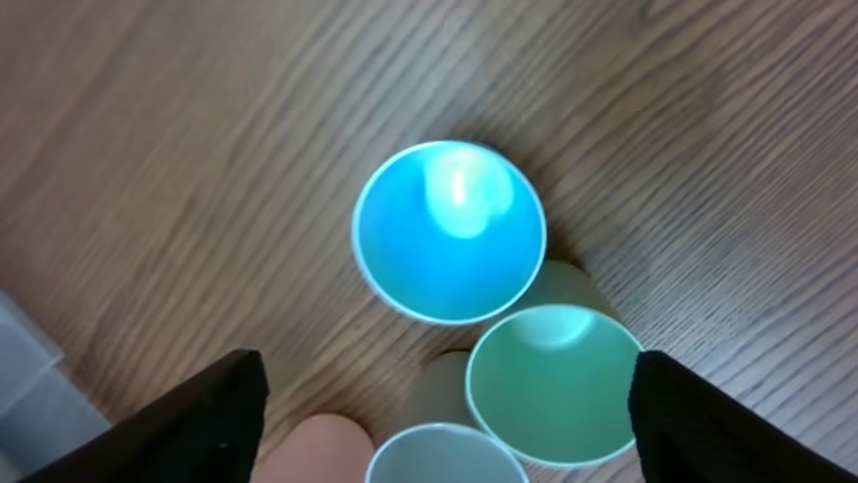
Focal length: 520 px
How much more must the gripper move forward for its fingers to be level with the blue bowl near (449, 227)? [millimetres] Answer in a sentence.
Moving straight along its axis, the tool tip reaches the level of the blue bowl near (449, 227) after 186 mm.

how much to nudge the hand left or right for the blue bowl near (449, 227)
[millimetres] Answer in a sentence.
To line the gripper up with the blue bowl near (449, 227), it needs to move 4 mm to the right.

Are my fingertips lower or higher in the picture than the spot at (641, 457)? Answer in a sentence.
The fingertips are higher in the picture.

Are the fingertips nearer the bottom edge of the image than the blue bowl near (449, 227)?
Yes.

